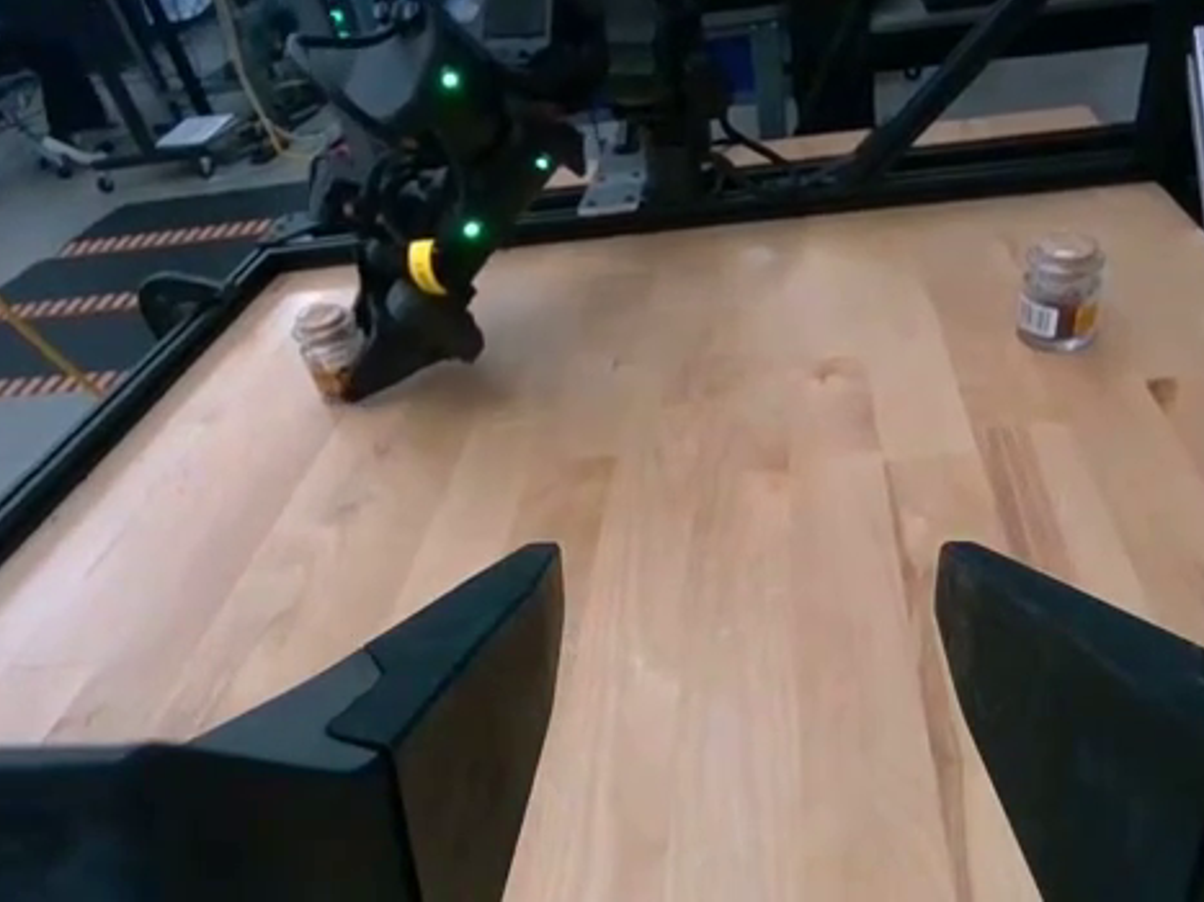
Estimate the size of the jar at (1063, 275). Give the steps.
Real size ≈ 6.3 cm
Edge pixels: (1053, 348), (1069, 233)
Size in the image = √((1069 − 1053)² + (348 − 233)²) = 116 px
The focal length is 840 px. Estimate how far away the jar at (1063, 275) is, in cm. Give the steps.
Depth = focal length × real size / size in the image = 840 × 6.3 / 116 = 45.6 cm
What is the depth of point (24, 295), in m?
3.167
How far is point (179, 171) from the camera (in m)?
4.159
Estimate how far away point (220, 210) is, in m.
3.587
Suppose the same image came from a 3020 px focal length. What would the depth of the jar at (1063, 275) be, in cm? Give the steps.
Depth = focal length × real size / size in the image = 3020 × 6.3 / 116 = 164.0 cm
